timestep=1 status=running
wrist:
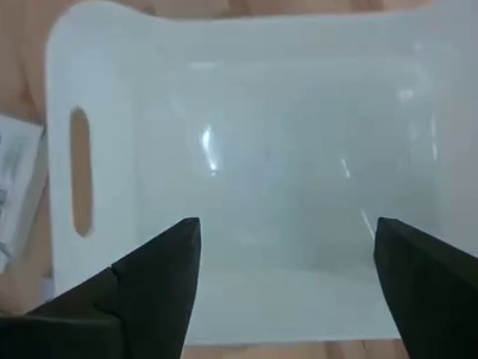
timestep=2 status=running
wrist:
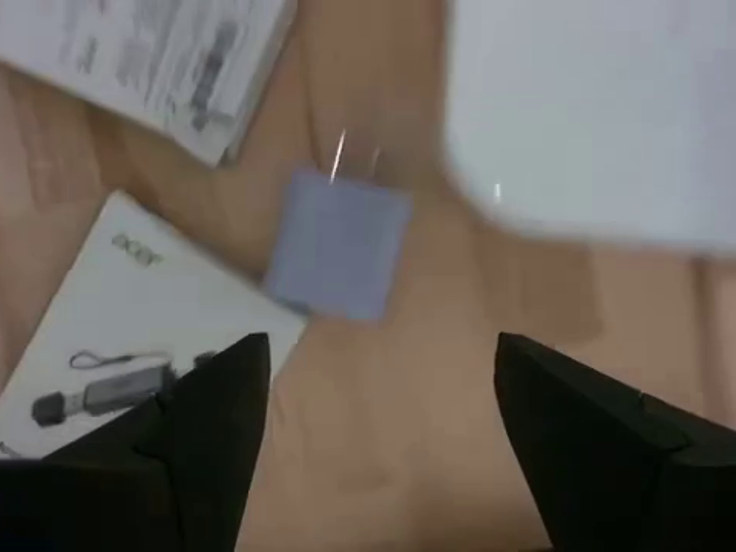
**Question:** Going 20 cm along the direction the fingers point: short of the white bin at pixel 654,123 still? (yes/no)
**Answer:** no

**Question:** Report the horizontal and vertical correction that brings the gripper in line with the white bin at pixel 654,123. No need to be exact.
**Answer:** 10 cm right / 4 cm up

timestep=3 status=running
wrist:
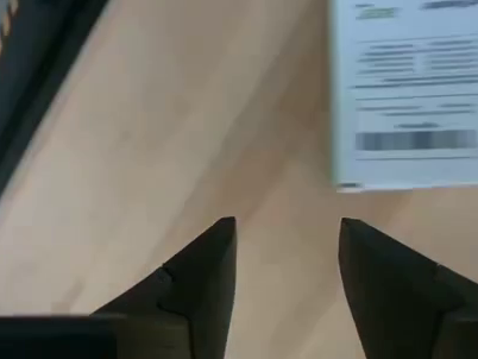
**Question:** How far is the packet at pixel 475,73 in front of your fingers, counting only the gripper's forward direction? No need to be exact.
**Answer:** ~3 cm

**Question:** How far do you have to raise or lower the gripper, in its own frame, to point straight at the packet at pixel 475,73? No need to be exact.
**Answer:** 4 cm up

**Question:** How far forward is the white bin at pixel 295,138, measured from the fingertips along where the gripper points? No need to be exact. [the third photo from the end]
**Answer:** ~13 cm

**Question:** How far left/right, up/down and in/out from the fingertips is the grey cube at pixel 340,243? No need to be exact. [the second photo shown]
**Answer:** 1 cm left / 0 cm up / 8 cm forward

